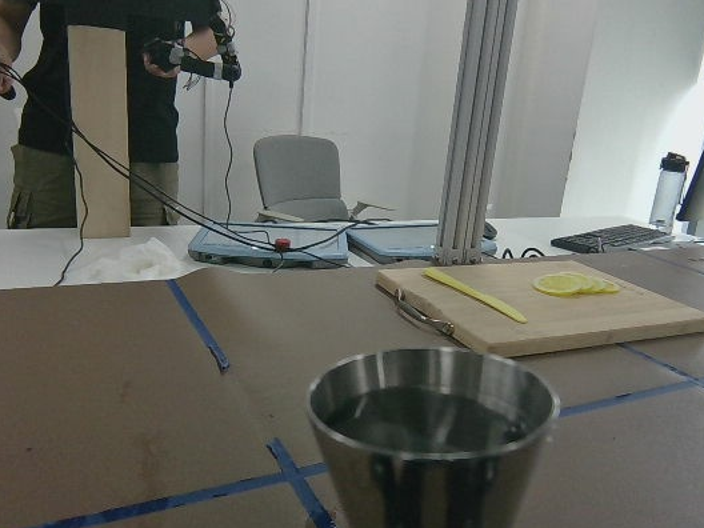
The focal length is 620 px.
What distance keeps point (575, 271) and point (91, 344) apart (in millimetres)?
617

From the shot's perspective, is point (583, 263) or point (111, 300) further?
point (583, 263)

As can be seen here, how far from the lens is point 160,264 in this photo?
103.8 centimetres

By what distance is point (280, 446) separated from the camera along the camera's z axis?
41.7 centimetres

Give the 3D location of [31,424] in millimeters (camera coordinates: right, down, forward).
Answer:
(-214, 108, 421)

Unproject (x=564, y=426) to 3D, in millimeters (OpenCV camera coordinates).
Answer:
(165, 126, 472)

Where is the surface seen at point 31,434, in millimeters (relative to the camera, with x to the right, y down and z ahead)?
(-209, 111, 411)

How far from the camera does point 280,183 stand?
92.78 inches

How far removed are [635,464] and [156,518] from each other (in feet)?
1.043

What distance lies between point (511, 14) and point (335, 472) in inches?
29.86

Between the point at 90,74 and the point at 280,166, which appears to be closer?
the point at 90,74

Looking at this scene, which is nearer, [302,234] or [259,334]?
[259,334]

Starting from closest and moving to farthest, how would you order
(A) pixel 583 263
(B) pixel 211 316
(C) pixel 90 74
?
(B) pixel 211 316
(A) pixel 583 263
(C) pixel 90 74

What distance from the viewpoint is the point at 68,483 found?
366mm

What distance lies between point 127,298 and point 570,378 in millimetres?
452

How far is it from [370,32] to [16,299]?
8.005 ft

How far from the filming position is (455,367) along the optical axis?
21.6 centimetres

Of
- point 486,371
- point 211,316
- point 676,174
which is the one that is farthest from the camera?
point 676,174

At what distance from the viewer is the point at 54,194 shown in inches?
59.90

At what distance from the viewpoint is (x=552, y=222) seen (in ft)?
6.017

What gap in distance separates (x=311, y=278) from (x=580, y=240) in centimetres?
97.6

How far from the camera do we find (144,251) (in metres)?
1.059

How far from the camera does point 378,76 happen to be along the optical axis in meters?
2.874
